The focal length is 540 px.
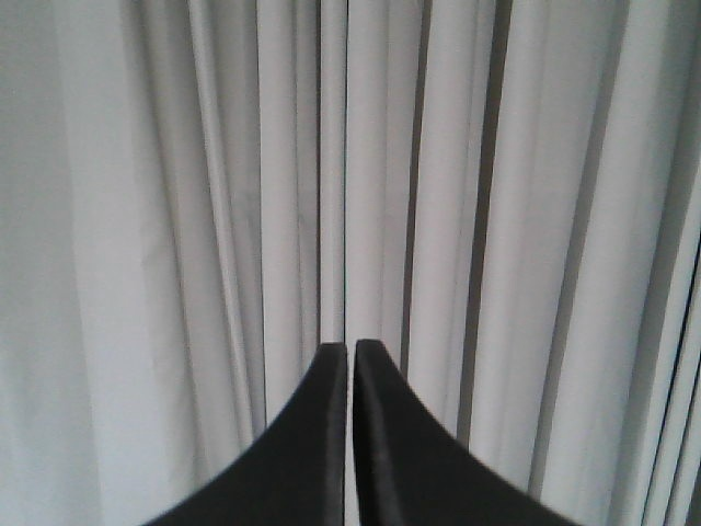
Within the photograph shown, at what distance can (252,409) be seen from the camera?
3.079ft

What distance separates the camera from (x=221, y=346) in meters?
0.890

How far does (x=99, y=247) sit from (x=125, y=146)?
0.152m

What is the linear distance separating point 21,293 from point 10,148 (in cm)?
20.1

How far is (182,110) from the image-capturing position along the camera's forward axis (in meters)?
0.783

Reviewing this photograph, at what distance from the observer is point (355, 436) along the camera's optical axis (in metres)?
0.118

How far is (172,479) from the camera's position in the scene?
0.840 meters

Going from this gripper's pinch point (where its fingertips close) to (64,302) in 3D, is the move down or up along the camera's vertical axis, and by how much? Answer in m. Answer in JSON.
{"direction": "down", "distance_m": 0.053}

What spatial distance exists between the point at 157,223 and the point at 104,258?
0.092m

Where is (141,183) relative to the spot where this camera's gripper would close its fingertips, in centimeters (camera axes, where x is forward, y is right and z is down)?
(62.5, -28.8, -11.6)

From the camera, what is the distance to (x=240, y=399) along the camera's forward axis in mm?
915

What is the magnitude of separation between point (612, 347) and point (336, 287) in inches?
17.99

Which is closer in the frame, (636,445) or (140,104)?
(140,104)

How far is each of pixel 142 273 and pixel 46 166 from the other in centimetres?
19.8

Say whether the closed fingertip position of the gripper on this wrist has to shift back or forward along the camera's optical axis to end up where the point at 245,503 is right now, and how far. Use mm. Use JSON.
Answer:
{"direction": "back", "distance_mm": 58}

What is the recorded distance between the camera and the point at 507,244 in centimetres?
83.3

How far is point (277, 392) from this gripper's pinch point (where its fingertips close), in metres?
0.838

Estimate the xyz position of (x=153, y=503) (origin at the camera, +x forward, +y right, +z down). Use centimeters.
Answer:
(84.6, -30.6, 39.8)

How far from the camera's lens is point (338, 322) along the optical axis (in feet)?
2.872

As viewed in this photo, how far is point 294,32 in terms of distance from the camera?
0.761 metres

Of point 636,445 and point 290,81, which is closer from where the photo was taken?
point 290,81

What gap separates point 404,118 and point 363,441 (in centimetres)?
75.4

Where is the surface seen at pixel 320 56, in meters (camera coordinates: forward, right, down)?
(0.802, -0.047, -0.280)

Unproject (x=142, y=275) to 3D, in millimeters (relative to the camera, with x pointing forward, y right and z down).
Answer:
(770, -296, 42)
